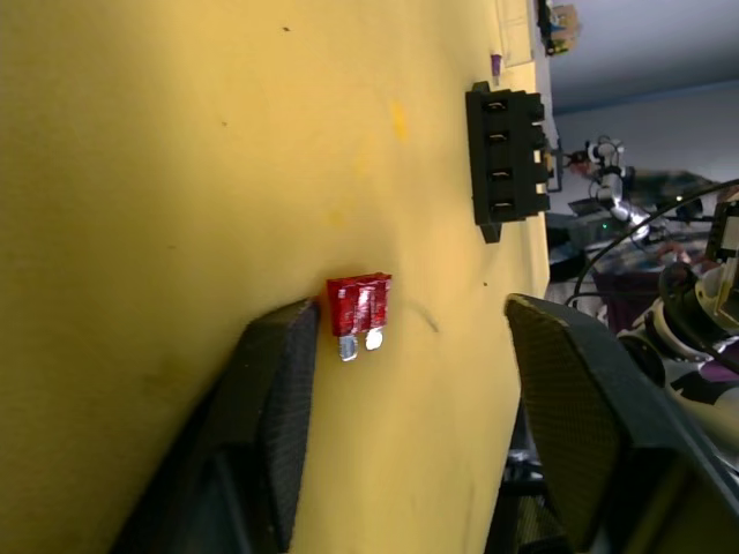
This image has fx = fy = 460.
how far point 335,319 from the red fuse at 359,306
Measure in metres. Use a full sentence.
The actual distance between point 335,319 and the red fuse at 359,306 is close to 0.007 m.
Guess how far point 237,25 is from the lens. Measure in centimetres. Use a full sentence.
From the lens, point 237,25 is about 7.8 cm away.
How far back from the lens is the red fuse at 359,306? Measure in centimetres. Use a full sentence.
The red fuse at 359,306 is at a depth of 10.0 cm.
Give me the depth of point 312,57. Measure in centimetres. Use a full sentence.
From the viewpoint of this photo, point 312,57 is 9.8 cm away.
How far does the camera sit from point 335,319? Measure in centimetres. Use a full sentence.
Measured from the camera, point 335,319 is 9.5 cm away.
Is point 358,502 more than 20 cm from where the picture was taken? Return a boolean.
False
